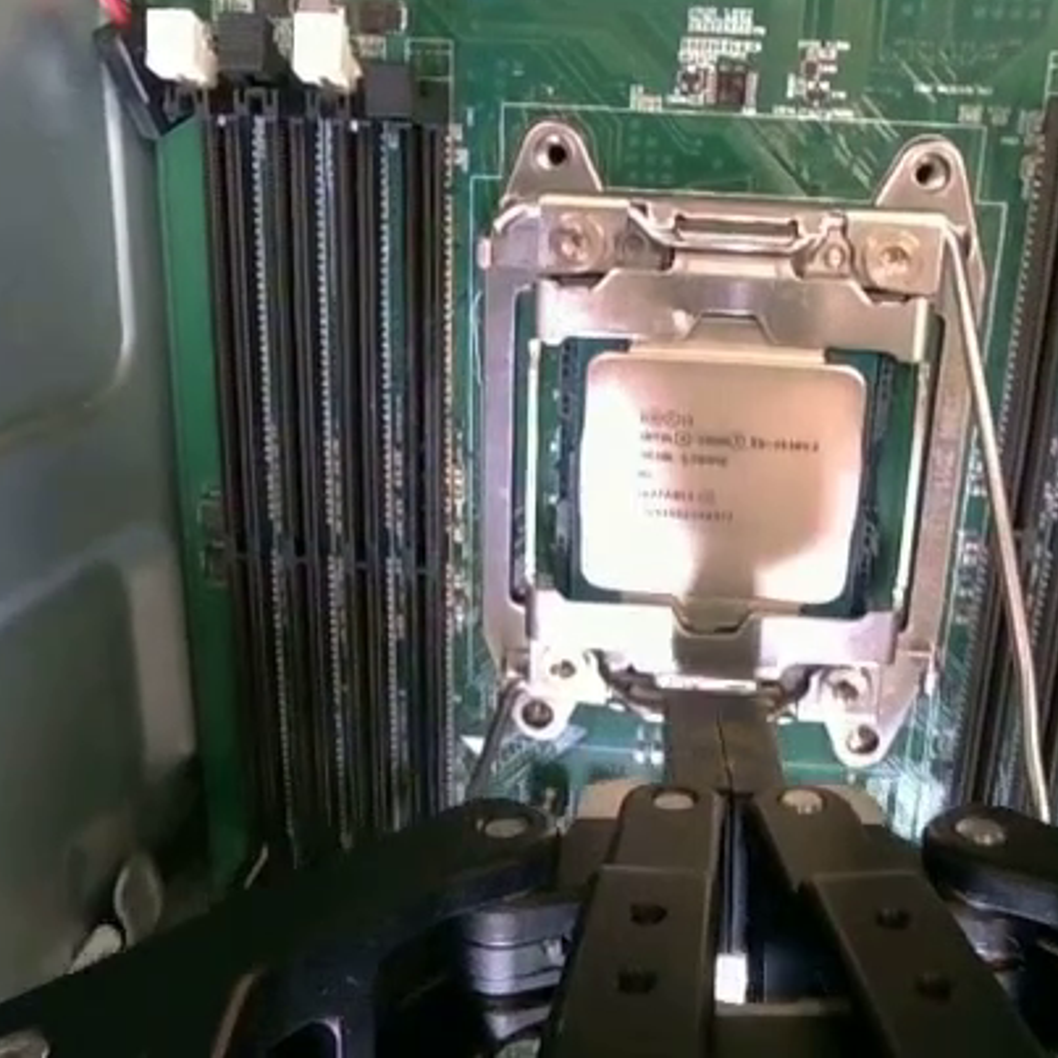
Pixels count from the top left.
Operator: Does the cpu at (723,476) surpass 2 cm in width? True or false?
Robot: True.
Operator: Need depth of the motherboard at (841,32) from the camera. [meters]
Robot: 0.150
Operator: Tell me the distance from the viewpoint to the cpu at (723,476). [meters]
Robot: 0.160
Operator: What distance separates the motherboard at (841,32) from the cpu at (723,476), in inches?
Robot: 2.7
